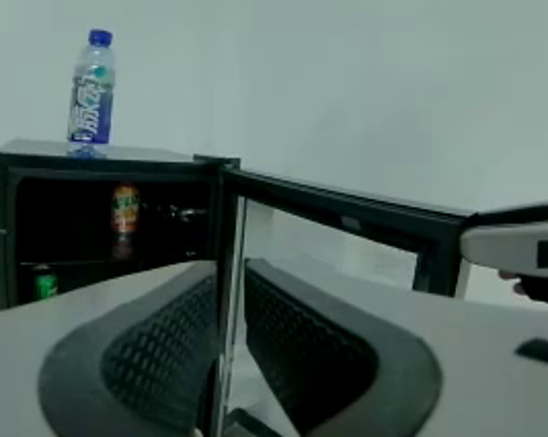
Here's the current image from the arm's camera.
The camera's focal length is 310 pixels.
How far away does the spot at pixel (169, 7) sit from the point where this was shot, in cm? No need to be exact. Roughly 78 centimeters from the viewpoint.
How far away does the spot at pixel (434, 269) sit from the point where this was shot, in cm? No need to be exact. Approximately 26 centimeters.
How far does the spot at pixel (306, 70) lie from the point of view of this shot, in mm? Around 808 millimeters.
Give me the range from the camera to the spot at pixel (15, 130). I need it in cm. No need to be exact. Roughly 56 centimeters from the viewpoint.
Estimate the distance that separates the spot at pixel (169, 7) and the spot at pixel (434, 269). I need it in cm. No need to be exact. About 99 centimeters, straight-line.
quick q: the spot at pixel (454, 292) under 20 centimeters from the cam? no
